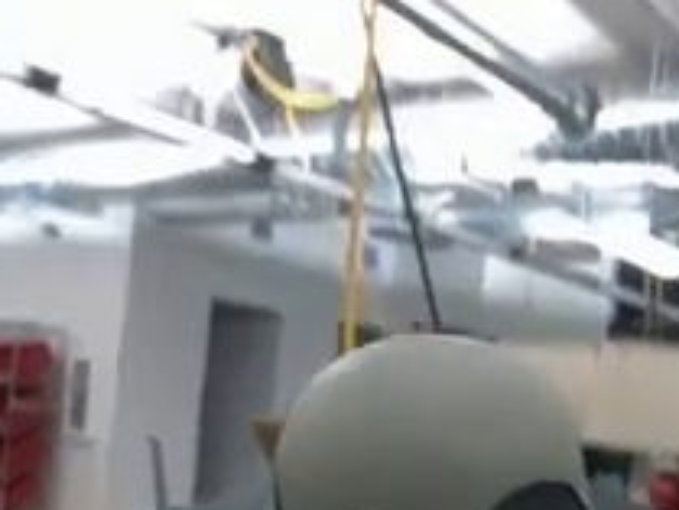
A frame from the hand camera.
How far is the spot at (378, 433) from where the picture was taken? It's about 0.3 ft away.
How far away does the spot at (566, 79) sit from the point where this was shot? Maybe 14.9 ft.
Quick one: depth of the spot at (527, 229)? Around 15.4 ft.
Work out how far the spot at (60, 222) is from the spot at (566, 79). Roughly 8.1 ft.
